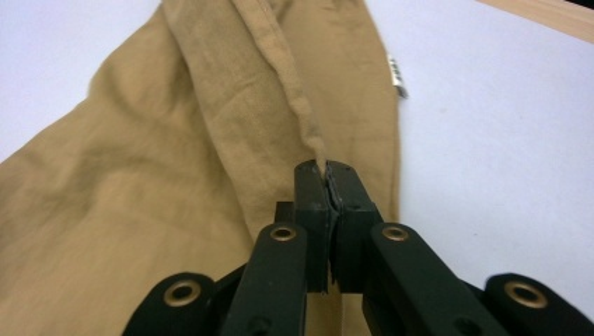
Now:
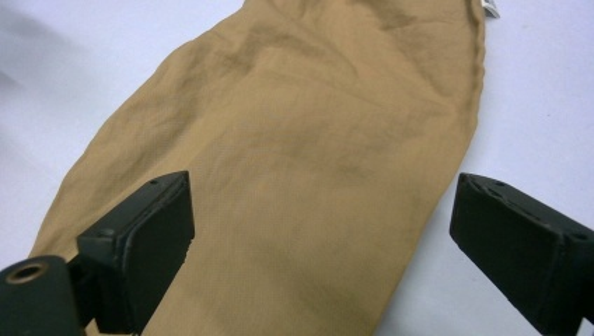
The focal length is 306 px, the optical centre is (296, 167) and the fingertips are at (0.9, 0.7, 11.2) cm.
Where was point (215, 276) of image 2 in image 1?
out of view
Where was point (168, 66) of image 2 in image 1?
out of view
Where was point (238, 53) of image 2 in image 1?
[66, 191]
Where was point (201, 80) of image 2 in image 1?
[4, 236]
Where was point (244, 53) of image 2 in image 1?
[75, 189]
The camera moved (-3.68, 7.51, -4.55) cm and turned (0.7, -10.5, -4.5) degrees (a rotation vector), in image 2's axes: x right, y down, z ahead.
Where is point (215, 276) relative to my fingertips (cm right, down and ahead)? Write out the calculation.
Same point in image 1: out of view, so can't triangulate
Depth ≈ 14.1 cm
Right of the camera = (x - centre x) · depth / focal length = (215 - 296) · 14.1 / 306 = -3.7 cm
Down from the camera = (y - centre y) · depth / focal length = (276 - 167) · 14.1 / 306 = 5.0 cm
Offset = (right, down, depth) - fingertips = (-3.7, 5.0, 14.1) - (0.9, 0.7, 11.2) = (-4.6, 4.3, 2.9) cm
Would the fingertips close on that exact spot? no
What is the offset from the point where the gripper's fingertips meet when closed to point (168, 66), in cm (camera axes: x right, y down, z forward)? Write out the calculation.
Same point in image 1: out of view, so can't triangulate
Depth ≈ 18.3 cm
Right of the camera = (x - centre x) · depth / focal length = (168 - 296) · 18.3 / 306 = -7.7 cm
Down from the camera = (y - centre y) · depth / focal length = (66 - 167) · 18.3 / 306 = -6.0 cm
Offset = (right, down, depth) - fingertips = (-7.7, -6.0, 18.3) - (0.9, 0.7, 11.2) = (-8.6, -6.7, 7.1) cm
Would the fingertips close on that exact spot? no
